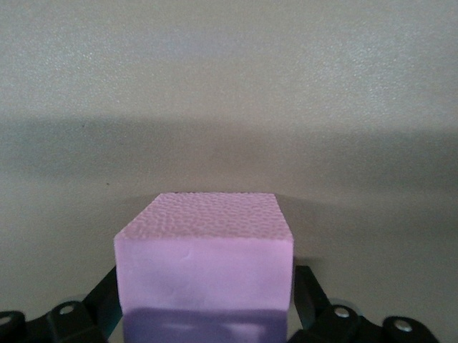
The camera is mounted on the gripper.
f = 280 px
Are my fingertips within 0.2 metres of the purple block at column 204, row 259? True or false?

True.

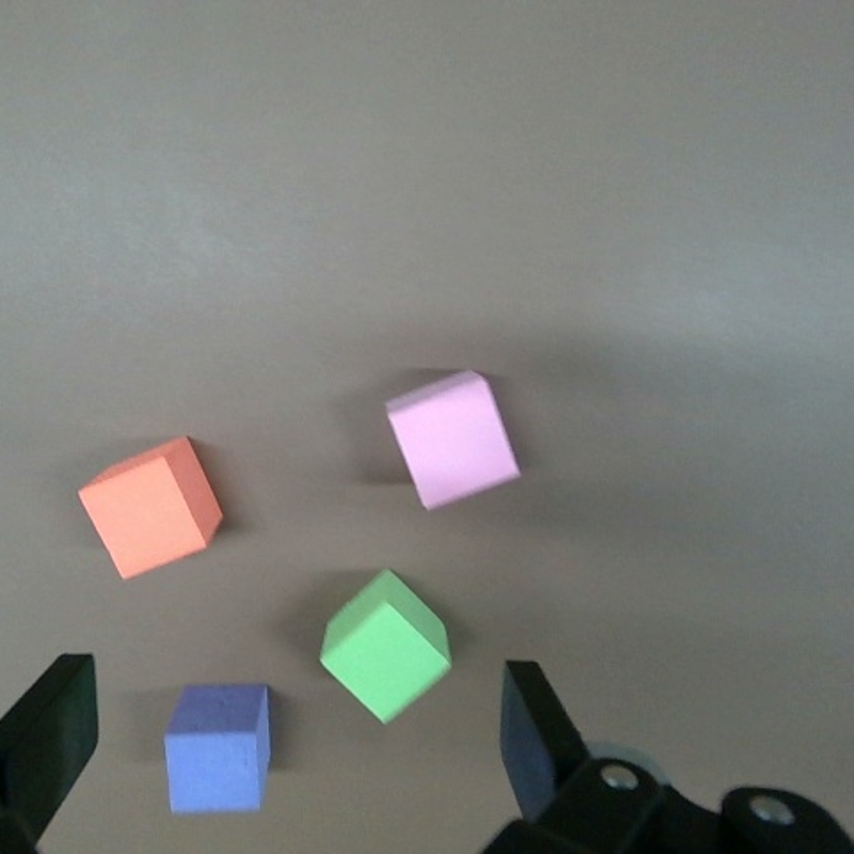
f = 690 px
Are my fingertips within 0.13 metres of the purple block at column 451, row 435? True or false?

False.

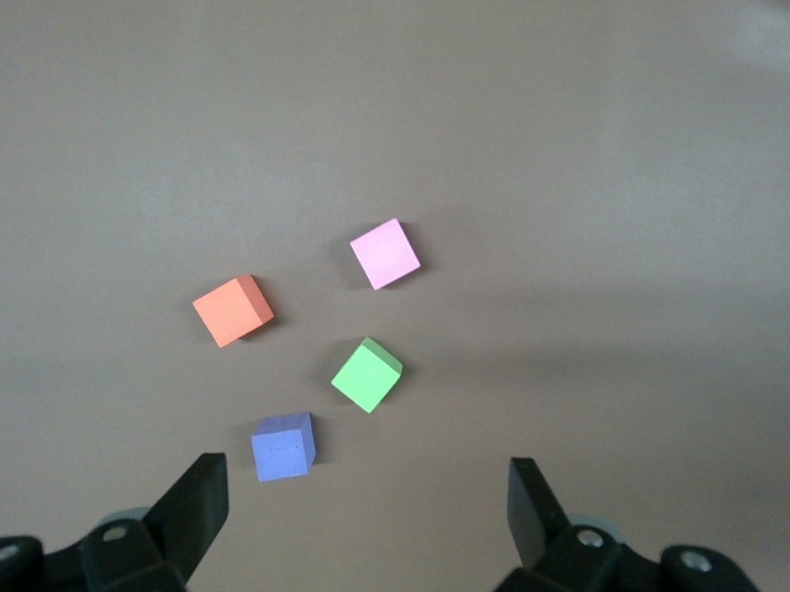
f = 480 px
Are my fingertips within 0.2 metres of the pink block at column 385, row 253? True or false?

False.

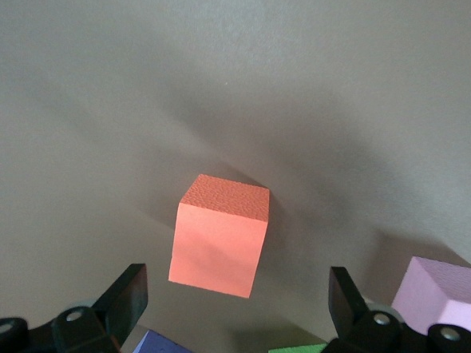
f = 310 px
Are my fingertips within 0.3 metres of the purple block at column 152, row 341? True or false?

True.

